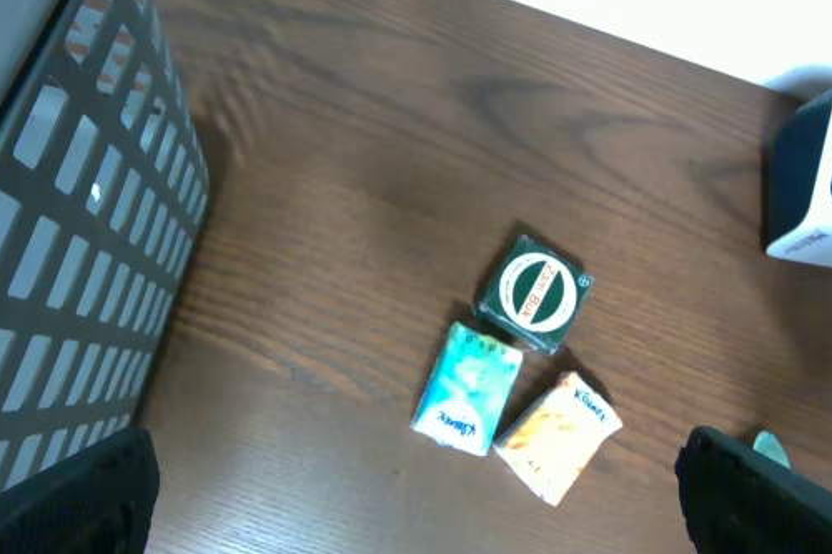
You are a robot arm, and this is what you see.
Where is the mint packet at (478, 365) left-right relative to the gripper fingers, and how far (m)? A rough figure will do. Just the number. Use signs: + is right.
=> 0.04
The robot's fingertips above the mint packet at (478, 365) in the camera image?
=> no
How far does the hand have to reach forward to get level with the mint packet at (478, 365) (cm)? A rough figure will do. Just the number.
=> 22
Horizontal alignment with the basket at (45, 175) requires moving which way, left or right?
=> left
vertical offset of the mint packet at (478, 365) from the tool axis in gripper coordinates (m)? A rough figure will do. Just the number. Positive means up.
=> -0.14
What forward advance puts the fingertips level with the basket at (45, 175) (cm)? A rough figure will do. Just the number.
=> 9
